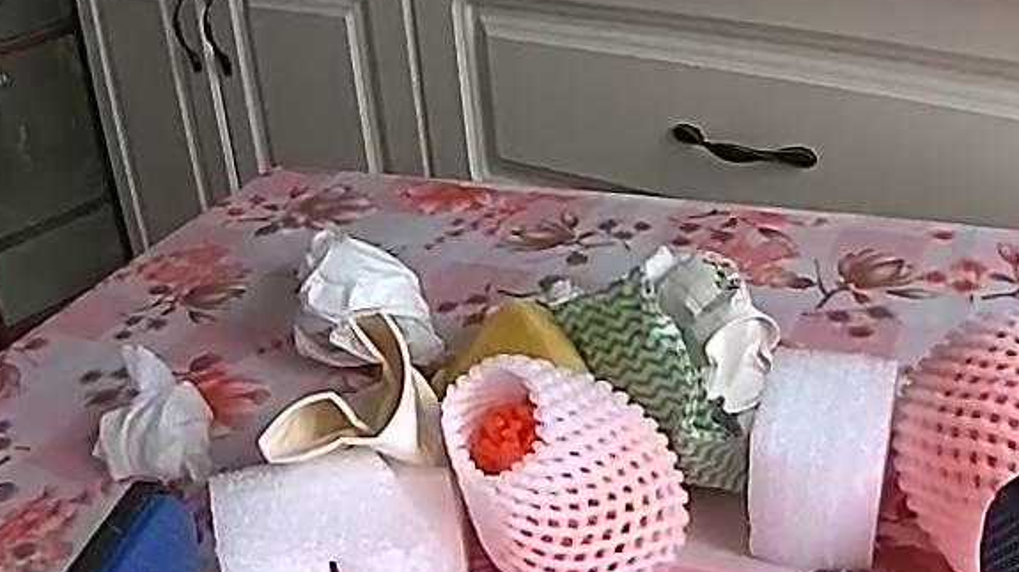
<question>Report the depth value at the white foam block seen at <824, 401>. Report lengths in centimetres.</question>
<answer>40.3cm</answer>
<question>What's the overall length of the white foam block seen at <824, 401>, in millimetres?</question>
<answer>87mm</answer>
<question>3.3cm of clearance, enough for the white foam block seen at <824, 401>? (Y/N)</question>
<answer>N</answer>
